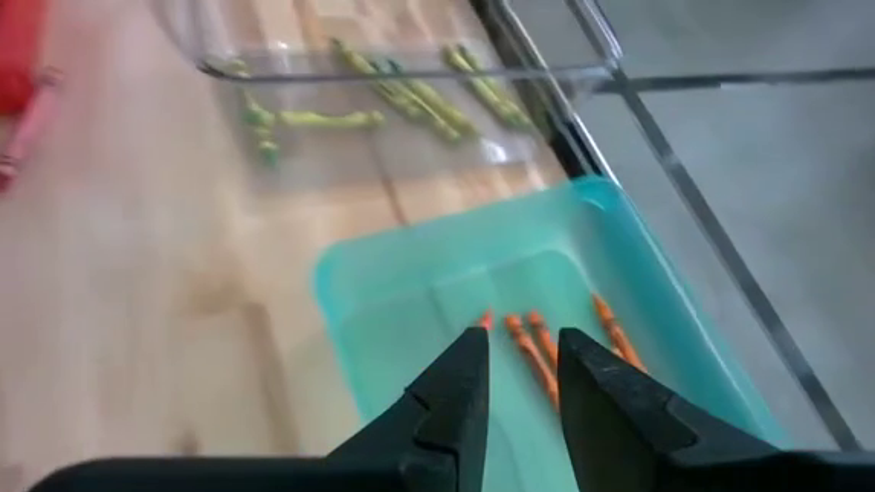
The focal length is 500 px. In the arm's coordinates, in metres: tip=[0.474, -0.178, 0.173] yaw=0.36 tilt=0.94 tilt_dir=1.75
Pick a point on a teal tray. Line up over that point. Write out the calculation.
Teal tray: at (513, 257)
Spot straight below the gripper: (423, 485)
Error right in the picture ≈ 0.049 m
Error up in the picture ≈ 0.140 m
Picture right, in the arm's axes = (cos(yaw), sin(yaw)) = (cos(0.36), sin(0.36)) = (0.936, 0.352)
Picture up, in the arm's axes = (-sin(yaw), cos(yaw)) = (-0.352, 0.936)
Move = error right · picture right + error up · picture up = 0.049 · (0.936, 0.352) + 0.140 · (-0.352, 0.936) = (-0.003, 0.148) m
Goal = tip + move = (0.474, -0.178) + (-0.003, 0.148) = (0.471, -0.030) m
Length of the move = √((-0.003)² + 0.148²) = 0.148 m
Already lined up (within 0.02 m)? 0.148 ≥ 0.02, so no
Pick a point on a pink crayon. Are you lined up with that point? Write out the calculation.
Pink crayon: at (38, 113)
Spot straight below the gripper: (423, 485)
Error right in the picture ≈ -0.241 m
Error up in the picture ≈ 0.187 m
Picture right, in the arm's axes = (cos(yaw), sin(yaw)) = (cos(0.36), sin(0.36)) = (0.936, 0.352)
Picture up, in the arm's axes = (-sin(yaw), cos(yaw)) = (-0.352, 0.936)
Move = error right · picture right + error up · picture up = -0.241 · (0.936, 0.352) + 0.187 · (-0.352, 0.936) = (-0.291, 0.090) m
Goal = tip + move = (0.474, -0.178) + (-0.291, 0.090) = (0.183, -0.088) m
Length of the move = √((-0.291)² + 0.090²) = 0.305 m
Lined up (within 0.02 m)? 0.305 ≥ 0.02, so no
